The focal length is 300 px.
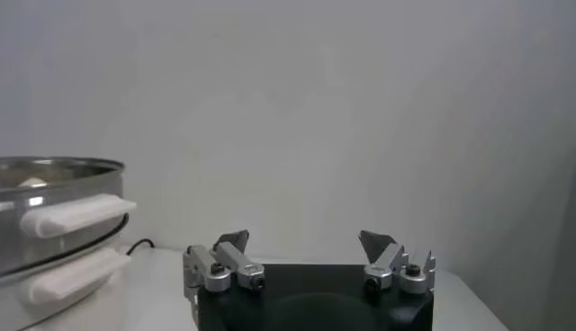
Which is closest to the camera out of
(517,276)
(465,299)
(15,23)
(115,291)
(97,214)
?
(97,214)

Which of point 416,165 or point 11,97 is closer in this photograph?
point 416,165

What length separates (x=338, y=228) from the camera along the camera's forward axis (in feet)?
1.976

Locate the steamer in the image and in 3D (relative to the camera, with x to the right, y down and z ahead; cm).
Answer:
(53, 190), at (-21.4, 2.1, 26.3)

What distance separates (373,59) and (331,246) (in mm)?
376

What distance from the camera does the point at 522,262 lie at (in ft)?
1.844

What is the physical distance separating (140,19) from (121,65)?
104 millimetres

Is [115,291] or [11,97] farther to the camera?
[11,97]

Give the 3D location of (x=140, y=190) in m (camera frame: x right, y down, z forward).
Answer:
(-0.334, 0.052, 0.652)

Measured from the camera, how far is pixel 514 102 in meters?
0.527

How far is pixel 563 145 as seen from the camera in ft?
1.724

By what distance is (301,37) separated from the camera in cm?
56.5

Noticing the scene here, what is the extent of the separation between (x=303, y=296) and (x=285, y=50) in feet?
1.703

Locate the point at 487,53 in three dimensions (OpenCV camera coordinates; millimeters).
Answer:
(351, -203, 523)

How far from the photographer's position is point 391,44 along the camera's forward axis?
0.544m

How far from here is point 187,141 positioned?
24.52 inches

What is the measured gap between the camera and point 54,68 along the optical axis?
2.112 ft

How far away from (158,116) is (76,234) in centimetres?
38.5
